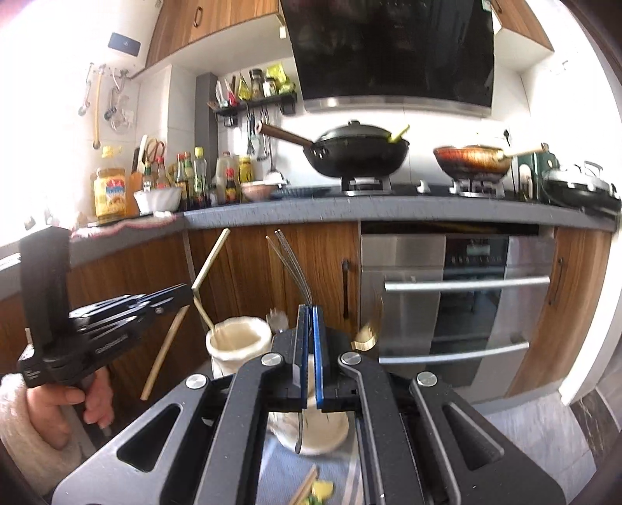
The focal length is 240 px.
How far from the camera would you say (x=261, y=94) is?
35.15 inches

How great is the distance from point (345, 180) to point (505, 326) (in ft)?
2.210

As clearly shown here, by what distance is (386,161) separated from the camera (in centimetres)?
66.0

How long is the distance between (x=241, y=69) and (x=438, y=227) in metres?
1.209

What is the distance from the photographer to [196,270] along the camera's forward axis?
25.68 inches

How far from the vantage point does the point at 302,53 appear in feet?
2.375

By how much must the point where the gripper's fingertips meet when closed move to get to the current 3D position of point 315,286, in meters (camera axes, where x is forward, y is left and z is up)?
(0.449, -0.017, -0.040)

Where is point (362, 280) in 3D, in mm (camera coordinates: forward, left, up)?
(549, -126, -61)

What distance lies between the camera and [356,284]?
55.3 cm

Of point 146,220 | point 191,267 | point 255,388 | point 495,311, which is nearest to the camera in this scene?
point 255,388

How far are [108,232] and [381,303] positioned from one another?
625mm

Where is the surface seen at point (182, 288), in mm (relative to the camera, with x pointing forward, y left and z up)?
(190, 111, -30)

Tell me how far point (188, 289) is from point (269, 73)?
1084 mm

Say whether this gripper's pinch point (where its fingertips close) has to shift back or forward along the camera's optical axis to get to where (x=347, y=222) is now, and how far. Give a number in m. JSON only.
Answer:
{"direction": "forward", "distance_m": 0.392}

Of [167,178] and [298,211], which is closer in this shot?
[298,211]

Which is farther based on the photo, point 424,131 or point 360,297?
point 424,131

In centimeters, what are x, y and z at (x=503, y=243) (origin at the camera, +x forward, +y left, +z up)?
(44.6, -48.2, 2.7)

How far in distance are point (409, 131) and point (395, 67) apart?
1.009ft

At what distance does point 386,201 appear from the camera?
46.4 cm

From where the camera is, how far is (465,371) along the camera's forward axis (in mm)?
551

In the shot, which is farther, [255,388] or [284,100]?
[284,100]

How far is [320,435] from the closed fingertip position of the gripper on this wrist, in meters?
0.194

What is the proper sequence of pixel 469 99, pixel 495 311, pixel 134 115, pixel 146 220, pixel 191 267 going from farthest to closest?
pixel 134 115, pixel 469 99, pixel 191 267, pixel 495 311, pixel 146 220

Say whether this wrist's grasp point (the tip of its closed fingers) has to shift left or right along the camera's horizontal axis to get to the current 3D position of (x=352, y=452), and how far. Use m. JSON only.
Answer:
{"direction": "right", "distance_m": 0.057}

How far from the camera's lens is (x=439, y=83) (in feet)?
2.344

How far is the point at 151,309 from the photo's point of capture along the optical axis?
0.157m

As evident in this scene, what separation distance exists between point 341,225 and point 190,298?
15.40 inches
